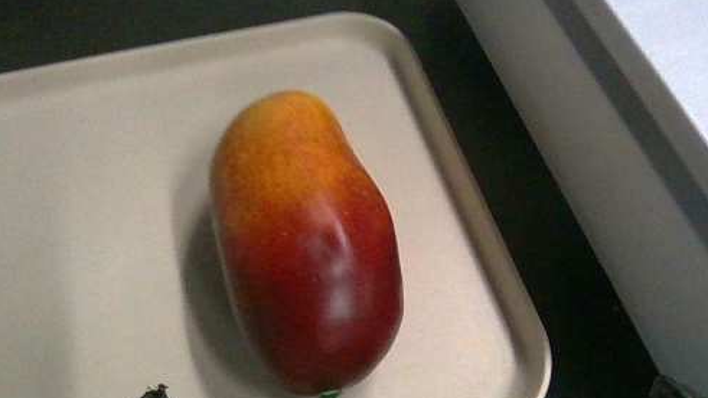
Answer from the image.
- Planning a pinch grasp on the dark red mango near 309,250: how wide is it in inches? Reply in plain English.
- The width across the dark red mango near 309,250 works out to 2.2 inches.
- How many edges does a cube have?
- A cube has twelve edges.
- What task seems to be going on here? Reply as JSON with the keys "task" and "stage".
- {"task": "probably picking up the fruit from the tray", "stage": "fruit not yet grasped"}
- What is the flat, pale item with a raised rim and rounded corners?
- A beige tray
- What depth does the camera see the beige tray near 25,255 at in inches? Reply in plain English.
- The camera's distance to the beige tray near 25,255 comes out to 9.4 inches.
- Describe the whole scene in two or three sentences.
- A red and yellow-orange mango lies on a beige tray with rounded corners. The tray rests on a dark surface, and a pale grey-white object with a darker stripe runs along the right side. Small dark tips poke in at the bottom edge of the view.
